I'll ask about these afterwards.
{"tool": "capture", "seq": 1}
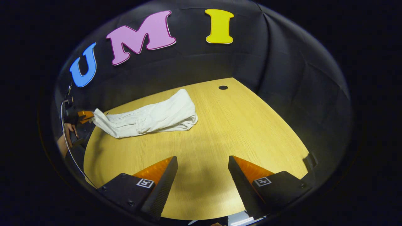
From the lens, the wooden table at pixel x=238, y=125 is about 35.2 cm away.
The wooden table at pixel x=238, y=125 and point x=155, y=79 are 54.3 cm apart.
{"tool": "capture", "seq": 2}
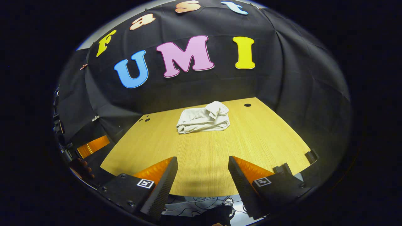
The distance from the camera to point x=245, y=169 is 10.1 cm.
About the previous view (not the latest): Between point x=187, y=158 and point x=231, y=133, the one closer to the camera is point x=187, y=158.
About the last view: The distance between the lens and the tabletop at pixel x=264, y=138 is 39.6 cm.
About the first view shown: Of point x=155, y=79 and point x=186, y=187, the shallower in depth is point x=186, y=187.
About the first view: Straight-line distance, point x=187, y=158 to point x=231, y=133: 17.4 cm.
